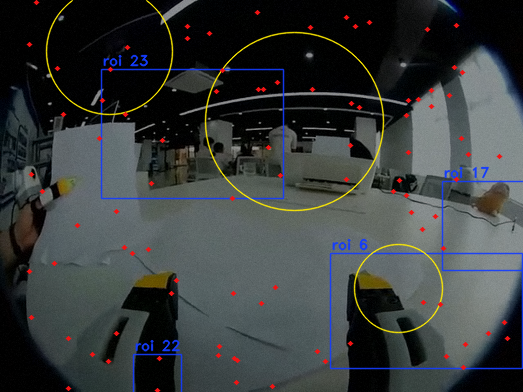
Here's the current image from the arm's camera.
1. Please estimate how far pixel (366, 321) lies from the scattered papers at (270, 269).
Estimated: 13.1 centimetres.
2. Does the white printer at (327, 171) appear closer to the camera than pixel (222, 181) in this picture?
yes
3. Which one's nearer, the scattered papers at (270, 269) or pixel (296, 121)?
Pretty sure it's the scattered papers at (270, 269).
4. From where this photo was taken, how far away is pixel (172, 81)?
245.8 centimetres or so.
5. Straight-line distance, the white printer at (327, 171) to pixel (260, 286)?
My estimate is 65.7 centimetres.
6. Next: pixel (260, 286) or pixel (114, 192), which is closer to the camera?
Going with pixel (260, 286).
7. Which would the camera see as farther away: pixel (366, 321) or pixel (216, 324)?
I'd go with pixel (216, 324).
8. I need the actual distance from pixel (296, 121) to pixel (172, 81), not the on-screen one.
roughly 416.0 centimetres
